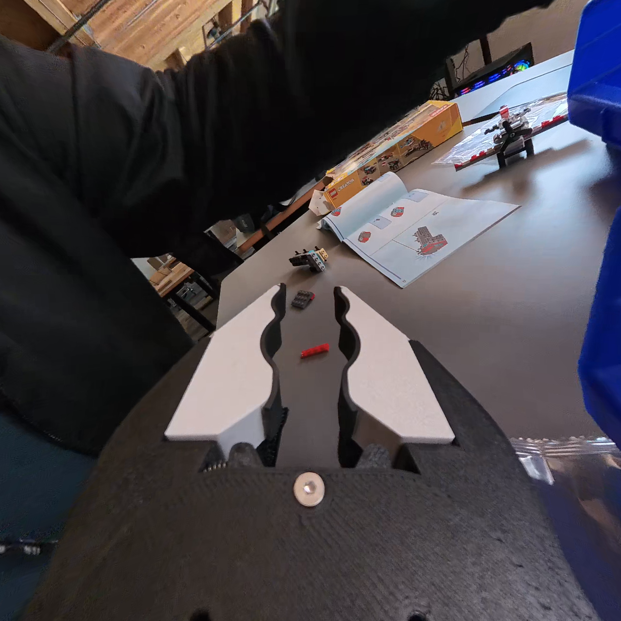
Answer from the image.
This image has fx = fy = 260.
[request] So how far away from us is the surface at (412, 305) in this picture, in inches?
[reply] 8.9
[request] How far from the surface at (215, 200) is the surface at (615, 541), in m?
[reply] 0.331
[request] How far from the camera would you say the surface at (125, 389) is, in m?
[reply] 0.237
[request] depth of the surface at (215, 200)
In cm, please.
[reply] 26.8
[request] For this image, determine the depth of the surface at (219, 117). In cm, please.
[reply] 22.5
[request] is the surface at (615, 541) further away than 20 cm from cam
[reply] No
